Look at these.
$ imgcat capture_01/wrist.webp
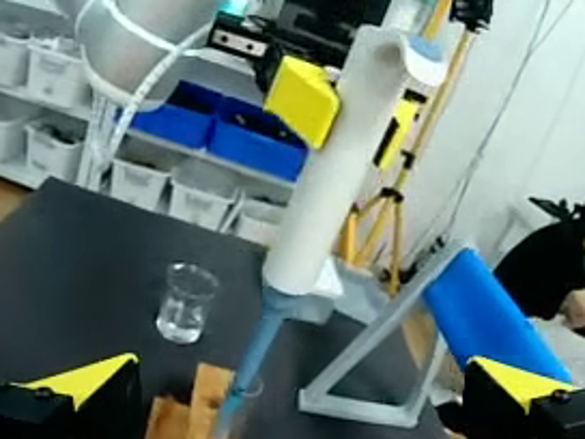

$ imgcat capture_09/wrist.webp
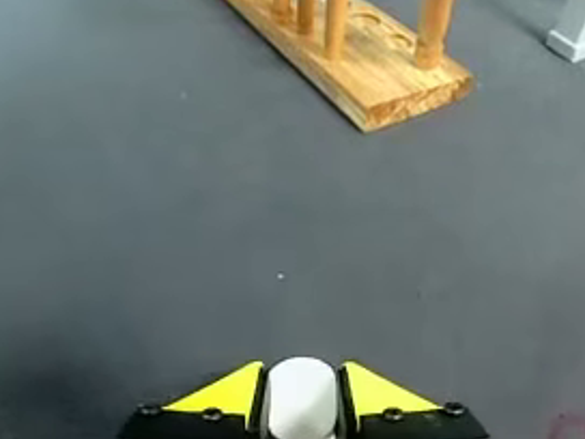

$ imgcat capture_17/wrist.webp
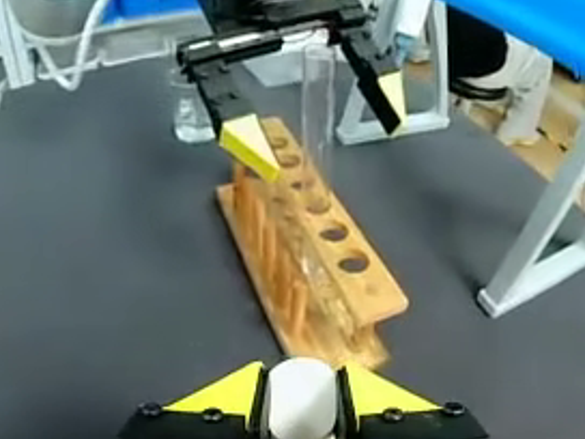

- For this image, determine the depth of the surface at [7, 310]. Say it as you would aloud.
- thirty-five centimetres
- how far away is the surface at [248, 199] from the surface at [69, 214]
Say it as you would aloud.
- twenty-one centimetres
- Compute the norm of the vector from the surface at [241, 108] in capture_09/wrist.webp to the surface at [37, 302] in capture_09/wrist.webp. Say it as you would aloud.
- thirteen centimetres
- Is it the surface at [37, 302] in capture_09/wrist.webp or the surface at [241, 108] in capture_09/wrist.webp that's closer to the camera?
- the surface at [37, 302] in capture_09/wrist.webp
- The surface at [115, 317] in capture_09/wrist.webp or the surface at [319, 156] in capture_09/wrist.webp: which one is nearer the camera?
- the surface at [115, 317] in capture_09/wrist.webp
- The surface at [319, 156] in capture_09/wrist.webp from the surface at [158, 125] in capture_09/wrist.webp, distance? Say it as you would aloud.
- eight centimetres
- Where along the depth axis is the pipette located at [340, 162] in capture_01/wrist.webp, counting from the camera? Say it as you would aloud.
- seventeen centimetres
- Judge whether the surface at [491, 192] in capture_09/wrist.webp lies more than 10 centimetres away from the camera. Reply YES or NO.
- YES
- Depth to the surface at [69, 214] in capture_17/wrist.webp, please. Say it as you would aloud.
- forty-five centimetres
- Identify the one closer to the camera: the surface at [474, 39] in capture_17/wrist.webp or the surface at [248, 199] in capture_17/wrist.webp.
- the surface at [248, 199] in capture_17/wrist.webp
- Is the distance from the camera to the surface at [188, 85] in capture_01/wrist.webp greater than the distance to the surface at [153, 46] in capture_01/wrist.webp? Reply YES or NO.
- YES
